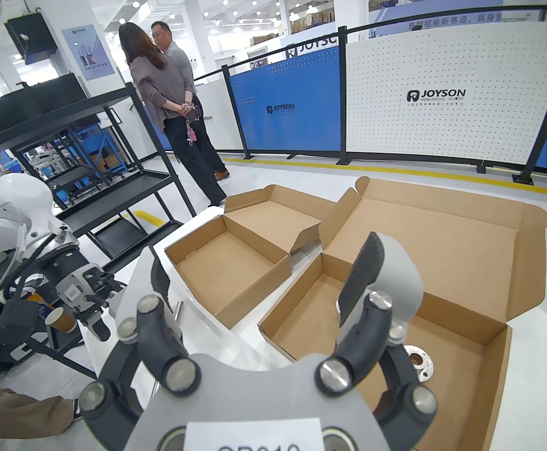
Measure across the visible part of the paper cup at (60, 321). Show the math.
Actual size ≈ 9.3 cm
Edges: (50, 312), (70, 331)
Size in pixels = √((70 − 50)² + (331 − 312)²) = 28 px
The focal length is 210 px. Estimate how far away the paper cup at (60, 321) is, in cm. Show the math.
Distance = focal length × actual size / size in pixels = 210 × 9.3 / 28 = 69.8 cm
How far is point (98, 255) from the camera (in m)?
1.335
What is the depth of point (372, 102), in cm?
169.6
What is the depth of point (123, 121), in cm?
311.4
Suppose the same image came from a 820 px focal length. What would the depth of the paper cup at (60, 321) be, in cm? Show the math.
Distance = focal length × actual size / size in pixels = 820 × 9.3 / 28 = 272.4 cm
